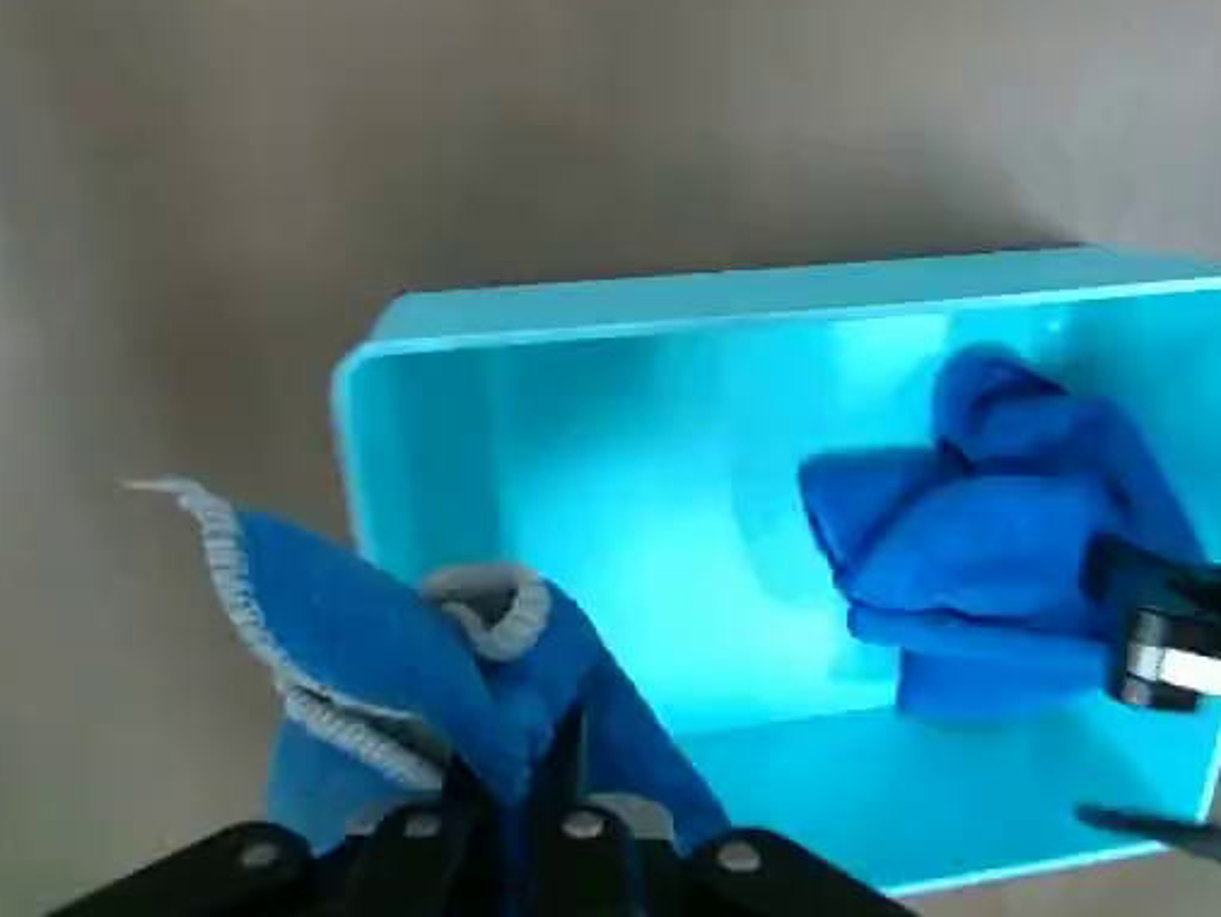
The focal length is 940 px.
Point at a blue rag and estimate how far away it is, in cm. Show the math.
Location: (954, 541)
Edges: (852, 634), (1144, 446)
Apparent size = sqrt((1144 - 852)^2 + (634 - 446)^2) = 347 px
Actual size ≈ 13.2 cm
Depth = focal length * actual size / apparent size = 940 * 13.2 / 347 = 35.8 cm
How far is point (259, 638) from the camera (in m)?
0.12
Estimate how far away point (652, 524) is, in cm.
39.2
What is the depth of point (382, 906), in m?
0.09
